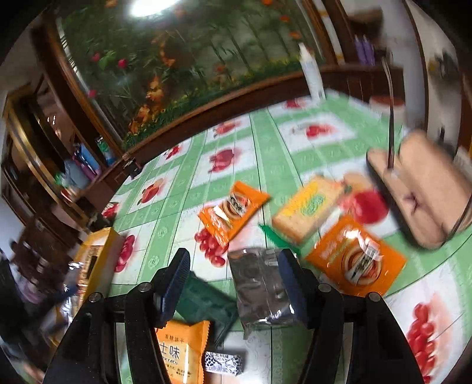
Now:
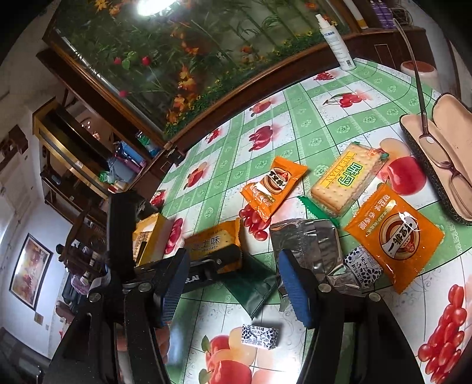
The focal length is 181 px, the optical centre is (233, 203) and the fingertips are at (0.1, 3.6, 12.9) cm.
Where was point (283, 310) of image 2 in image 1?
[247, 337]
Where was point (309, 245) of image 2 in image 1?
[270, 274]
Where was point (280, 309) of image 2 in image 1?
[243, 337]
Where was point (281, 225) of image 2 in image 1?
[240, 254]
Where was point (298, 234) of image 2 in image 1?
[259, 263]
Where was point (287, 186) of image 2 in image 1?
[246, 213]
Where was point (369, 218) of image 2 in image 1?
[331, 247]
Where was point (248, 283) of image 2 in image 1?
[207, 310]
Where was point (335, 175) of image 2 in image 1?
[298, 205]
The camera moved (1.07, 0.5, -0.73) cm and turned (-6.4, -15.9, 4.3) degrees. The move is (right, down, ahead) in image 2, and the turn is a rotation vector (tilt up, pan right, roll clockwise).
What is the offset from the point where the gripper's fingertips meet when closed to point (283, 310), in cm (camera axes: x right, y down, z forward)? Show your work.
In image 1: (247, 337)
Lens distortion: too large to triangulate
Estimated depth ≈ 13.3 cm
Right of the camera ≈ 4.4 cm
Down from the camera ≈ 9.2 cm
From the fingertips = (right, down, depth) − fingertips = (4.4, 9.2, 13.3) − (0.1, 3.6, 12.9) = (4.3, 5.6, 0.4) cm
Between the fingers? no
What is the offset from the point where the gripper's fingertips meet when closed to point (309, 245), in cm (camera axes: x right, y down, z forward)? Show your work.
In image 1: (270, 274)
Lens distortion: too large to triangulate
Estimated depth ≈ 14.4 cm
Right of the camera ≈ 6.6 cm
Down from the camera ≈ 3.6 cm
From the fingertips = (right, down, depth) − fingertips = (6.6, 3.6, 14.4) − (0.1, 3.6, 12.9) = (6.5, 0.0, 1.5) cm
Between the fingers? no
